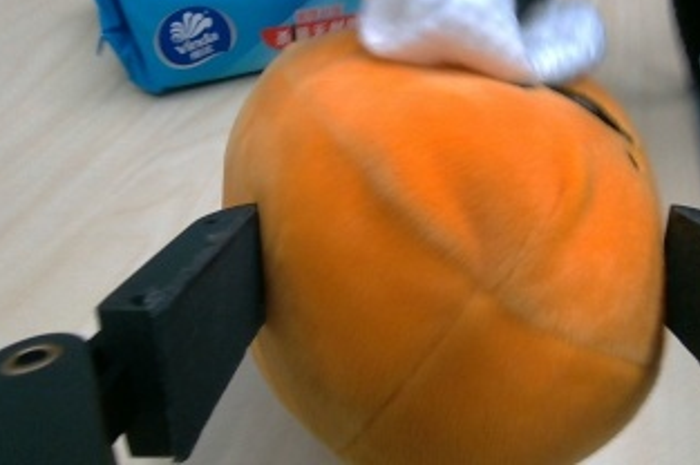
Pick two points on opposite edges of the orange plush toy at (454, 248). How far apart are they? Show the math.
Physical span ≈ 6.9 cm
Edges: (265, 248), (660, 248)
Apparent span = 660 − 265 = 395 px
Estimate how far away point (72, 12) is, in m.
0.297
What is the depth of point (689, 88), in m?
0.291
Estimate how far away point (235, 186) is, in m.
0.096
